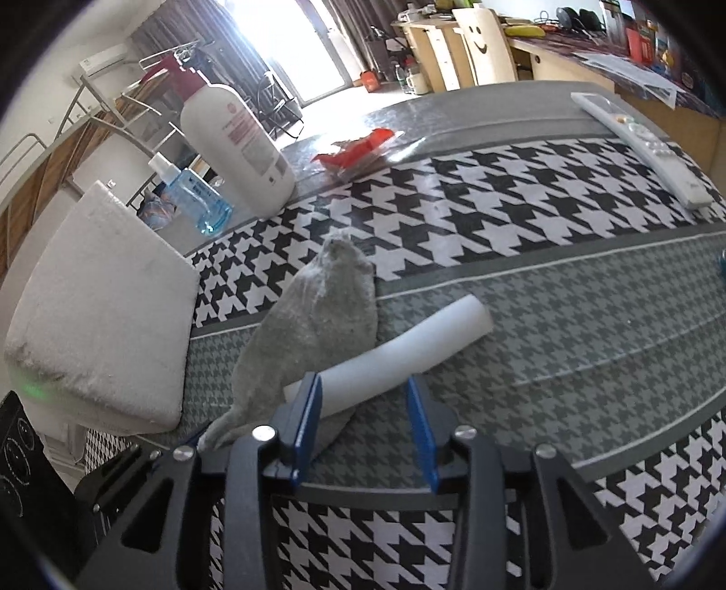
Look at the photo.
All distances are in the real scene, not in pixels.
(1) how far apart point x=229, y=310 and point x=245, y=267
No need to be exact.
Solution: Around 4 cm.
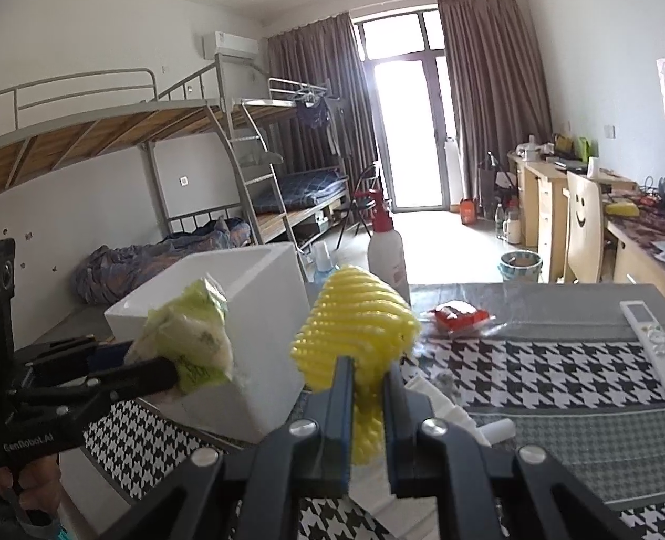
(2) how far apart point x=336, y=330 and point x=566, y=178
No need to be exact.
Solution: Around 183 cm.
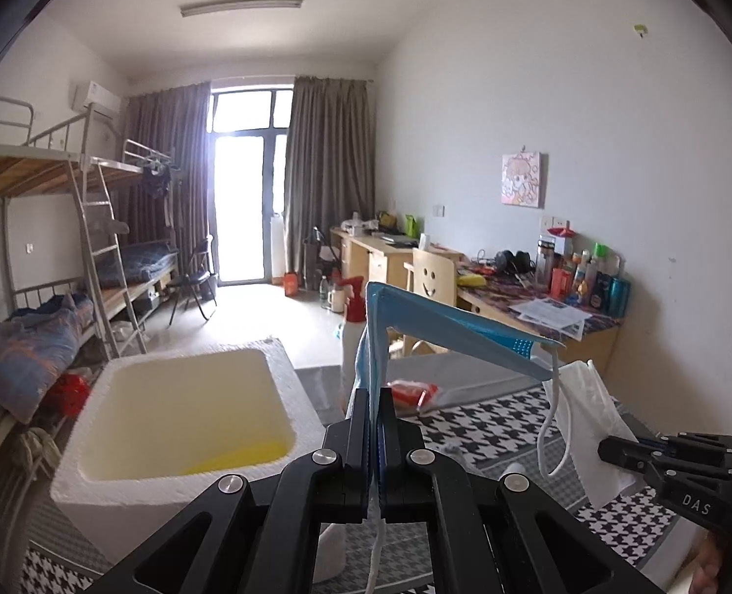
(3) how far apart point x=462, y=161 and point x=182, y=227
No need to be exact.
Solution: Around 314 cm.
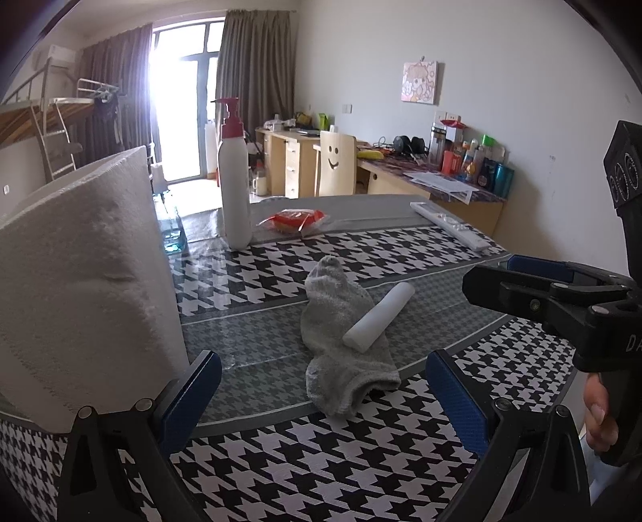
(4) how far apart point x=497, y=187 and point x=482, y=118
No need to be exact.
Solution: Around 38 cm.
